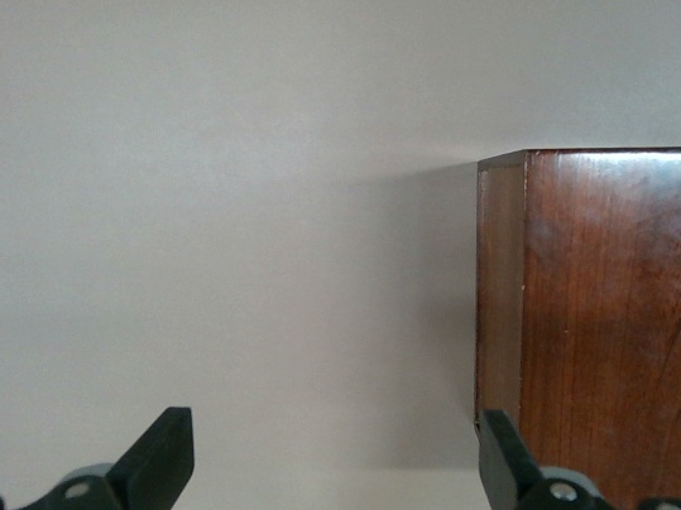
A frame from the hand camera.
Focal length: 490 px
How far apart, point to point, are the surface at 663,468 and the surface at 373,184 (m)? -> I'd say 0.416 m.
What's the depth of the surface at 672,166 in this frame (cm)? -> 37.5 cm or so.
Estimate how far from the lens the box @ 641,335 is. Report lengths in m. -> Around 0.396 m.
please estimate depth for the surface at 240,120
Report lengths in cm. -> Somewhere near 61.4 cm.
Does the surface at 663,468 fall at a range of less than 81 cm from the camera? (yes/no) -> Yes.
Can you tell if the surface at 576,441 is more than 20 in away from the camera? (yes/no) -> No.
